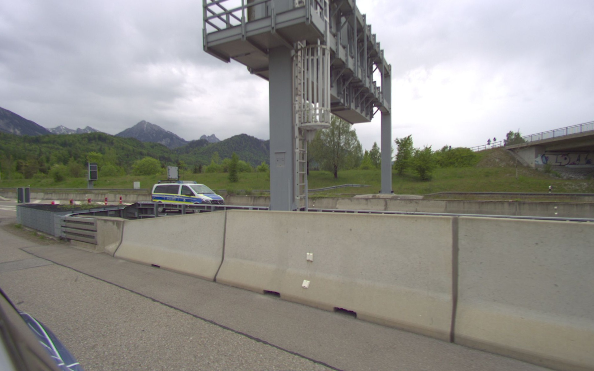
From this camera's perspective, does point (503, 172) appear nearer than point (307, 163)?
No

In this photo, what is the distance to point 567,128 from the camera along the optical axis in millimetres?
42619

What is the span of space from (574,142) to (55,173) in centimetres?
10494

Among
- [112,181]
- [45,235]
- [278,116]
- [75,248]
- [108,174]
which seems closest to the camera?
[278,116]

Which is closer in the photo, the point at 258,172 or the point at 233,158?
the point at 233,158

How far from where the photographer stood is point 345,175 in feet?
180

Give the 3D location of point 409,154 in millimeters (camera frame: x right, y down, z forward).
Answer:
(19103, -4714, 50200)

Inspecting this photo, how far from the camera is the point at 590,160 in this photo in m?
47.1

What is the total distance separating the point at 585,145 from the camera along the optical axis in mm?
47280

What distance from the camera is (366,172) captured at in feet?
181

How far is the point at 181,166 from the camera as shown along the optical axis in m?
64.1

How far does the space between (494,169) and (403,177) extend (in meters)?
15.1

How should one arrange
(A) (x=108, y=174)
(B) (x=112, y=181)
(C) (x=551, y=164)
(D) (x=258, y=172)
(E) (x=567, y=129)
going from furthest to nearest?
1. (A) (x=108, y=174)
2. (B) (x=112, y=181)
3. (D) (x=258, y=172)
4. (C) (x=551, y=164)
5. (E) (x=567, y=129)

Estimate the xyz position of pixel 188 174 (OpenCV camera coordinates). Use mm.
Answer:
(-25747, -2290, 76281)

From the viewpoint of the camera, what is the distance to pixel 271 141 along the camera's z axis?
7.70 metres

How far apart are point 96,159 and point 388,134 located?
73.7m

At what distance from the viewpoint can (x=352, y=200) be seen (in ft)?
70.1

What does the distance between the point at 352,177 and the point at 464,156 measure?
2198 cm

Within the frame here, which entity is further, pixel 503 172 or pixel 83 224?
pixel 503 172

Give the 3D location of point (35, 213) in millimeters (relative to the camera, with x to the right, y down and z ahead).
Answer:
(-10135, 1117, 12164)

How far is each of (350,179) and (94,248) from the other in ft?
145

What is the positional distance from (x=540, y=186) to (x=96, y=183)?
80504mm

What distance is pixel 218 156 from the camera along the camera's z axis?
7980 centimetres
